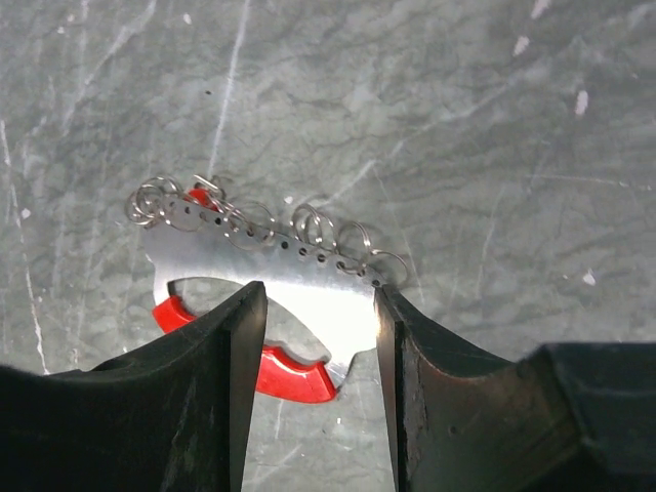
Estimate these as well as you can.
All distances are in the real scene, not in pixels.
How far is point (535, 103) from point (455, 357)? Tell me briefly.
The distance of point (535, 103) from point (455, 357) is about 12.3 centimeters.
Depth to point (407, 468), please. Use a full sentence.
The distance between the camera and point (407, 468) comes out to 9.1 centimeters.
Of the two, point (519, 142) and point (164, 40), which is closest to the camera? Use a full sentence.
In the comparison between point (519, 142) and point (164, 40), the closer to the camera is point (519, 142).
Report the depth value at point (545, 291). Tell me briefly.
Looking through the camera, point (545, 291) is about 16.3 centimeters away.
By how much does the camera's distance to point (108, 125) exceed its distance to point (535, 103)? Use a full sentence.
Point (108, 125) is more remote from the camera than point (535, 103) by 7.9 centimeters.
